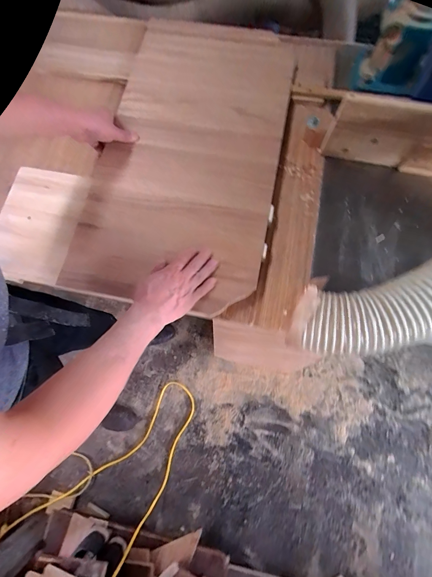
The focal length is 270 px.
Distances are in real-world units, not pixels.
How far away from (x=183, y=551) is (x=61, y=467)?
631 mm

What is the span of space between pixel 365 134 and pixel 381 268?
272 millimetres

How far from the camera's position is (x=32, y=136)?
61.2cm

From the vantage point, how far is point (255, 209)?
0.542 meters

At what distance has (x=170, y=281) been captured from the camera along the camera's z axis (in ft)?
1.486

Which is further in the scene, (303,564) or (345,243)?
(303,564)

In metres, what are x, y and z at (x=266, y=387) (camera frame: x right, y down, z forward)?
(0.231, 0.449, 1.213)

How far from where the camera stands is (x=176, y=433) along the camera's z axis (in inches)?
47.16

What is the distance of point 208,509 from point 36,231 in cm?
122.3

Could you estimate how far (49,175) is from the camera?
58.6cm

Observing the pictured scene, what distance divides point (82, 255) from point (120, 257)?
0.274ft

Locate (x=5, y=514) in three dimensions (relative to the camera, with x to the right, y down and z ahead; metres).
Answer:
(-0.899, 0.964, 1.140)

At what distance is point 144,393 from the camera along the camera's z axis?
4.026 ft

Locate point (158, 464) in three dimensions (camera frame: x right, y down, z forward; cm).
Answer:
(-24.8, 75.8, 115.2)

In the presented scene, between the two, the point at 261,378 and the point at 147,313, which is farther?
the point at 261,378

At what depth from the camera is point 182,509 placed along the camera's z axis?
111.1cm

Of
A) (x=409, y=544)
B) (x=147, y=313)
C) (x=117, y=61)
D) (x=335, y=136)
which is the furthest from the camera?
(x=409, y=544)

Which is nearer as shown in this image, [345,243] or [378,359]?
[345,243]

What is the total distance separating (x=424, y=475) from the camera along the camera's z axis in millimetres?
1119

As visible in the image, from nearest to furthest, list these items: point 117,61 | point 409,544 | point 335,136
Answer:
point 335,136
point 117,61
point 409,544

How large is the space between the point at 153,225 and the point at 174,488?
114.1 cm

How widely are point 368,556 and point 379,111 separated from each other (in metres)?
1.512

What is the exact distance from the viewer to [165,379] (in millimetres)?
1233
